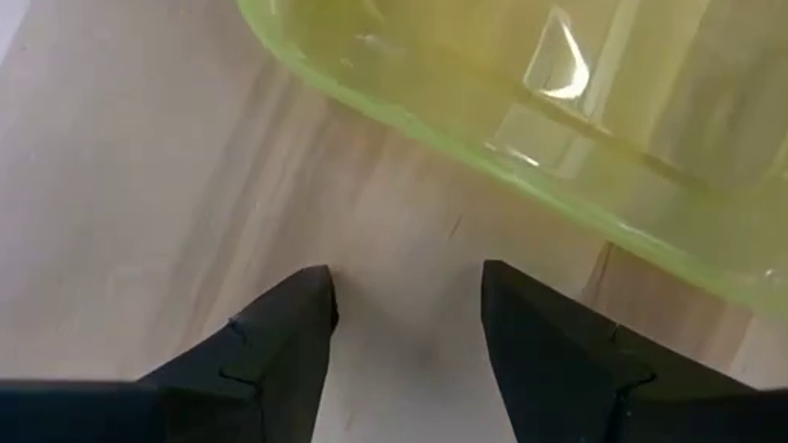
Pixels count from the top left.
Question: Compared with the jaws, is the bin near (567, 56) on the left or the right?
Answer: Right!

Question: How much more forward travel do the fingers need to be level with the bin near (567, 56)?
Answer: Still 1.4 cm.

